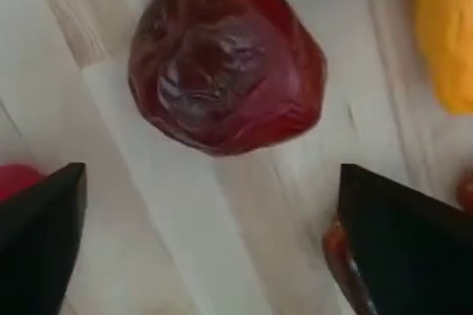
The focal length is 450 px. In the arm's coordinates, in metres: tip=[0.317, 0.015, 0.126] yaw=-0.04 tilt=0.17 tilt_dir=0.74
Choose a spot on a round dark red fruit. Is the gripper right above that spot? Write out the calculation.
Round dark red fruit: at (227, 63)
Going straight down, the gripper lands at: (176, 107)
Offset right in the picture ≈ 0.019 m
Offset up in the picture ≈ 0.018 m
Picture right, in the arm's axes = (cos(yaw), sin(yaw)) = (cos(-0.04), sin(-0.04)) = (0.999, -0.040)
Picture up, in the arm's axes = (-sin(yaw), cos(yaw)) = (0.040, 0.999)
Move = offset right × picture right + offset up × picture up = 0.019 × (0.999, -0.040) + 0.018 × (0.040, 0.999) = (0.020, 0.017) m
Target = tip + move = (0.317, 0.015) + (0.020, 0.017) = (0.337, 0.032) m
Distance to move = √(0.020² + 0.017²) = 0.026 m
Lined up (within 0.02 m)? 0.026 ≥ 0.02, so no
